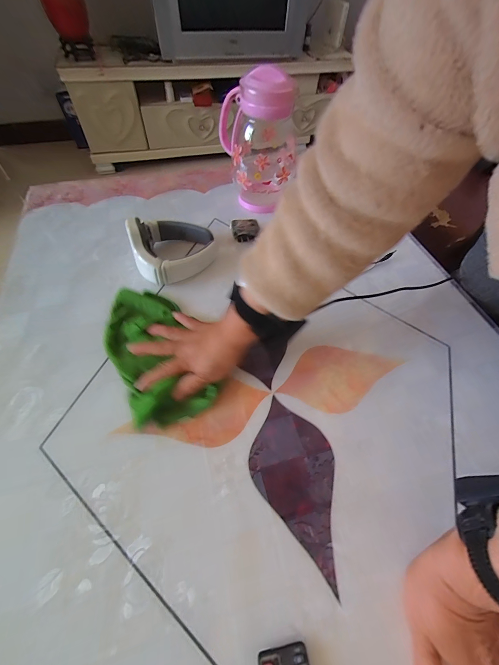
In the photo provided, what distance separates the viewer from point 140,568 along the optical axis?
11.10 inches

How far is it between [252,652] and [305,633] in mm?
51

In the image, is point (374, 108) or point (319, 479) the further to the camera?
point (319, 479)

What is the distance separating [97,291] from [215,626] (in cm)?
47.9

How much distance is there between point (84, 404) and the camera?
374 mm

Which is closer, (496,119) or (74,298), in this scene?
(496,119)

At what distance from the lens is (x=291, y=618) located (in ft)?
0.872

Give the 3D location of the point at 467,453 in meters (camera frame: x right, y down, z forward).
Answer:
(0.282, 0.156, 0.358)

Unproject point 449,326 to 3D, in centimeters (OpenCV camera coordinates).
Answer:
(34.1, -1.1, 47.2)

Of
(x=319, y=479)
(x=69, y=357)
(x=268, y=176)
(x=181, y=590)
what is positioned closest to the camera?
(x=181, y=590)

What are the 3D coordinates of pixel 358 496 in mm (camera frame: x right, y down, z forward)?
(128, 193, 324)

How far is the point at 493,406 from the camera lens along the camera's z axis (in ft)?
1.298

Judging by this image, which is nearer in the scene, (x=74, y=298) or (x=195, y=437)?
(x=195, y=437)

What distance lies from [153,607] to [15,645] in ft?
0.400

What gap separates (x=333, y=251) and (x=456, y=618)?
341 millimetres

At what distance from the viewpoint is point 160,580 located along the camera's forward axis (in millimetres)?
277

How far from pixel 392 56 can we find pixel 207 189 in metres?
0.627

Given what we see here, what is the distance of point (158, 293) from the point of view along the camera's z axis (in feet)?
1.588

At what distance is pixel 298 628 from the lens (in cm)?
26.1

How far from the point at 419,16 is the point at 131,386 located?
1.371 feet

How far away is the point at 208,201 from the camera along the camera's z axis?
2.144ft

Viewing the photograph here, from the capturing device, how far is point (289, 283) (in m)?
0.281

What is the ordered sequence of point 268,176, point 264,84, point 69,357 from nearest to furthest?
point 69,357 → point 264,84 → point 268,176
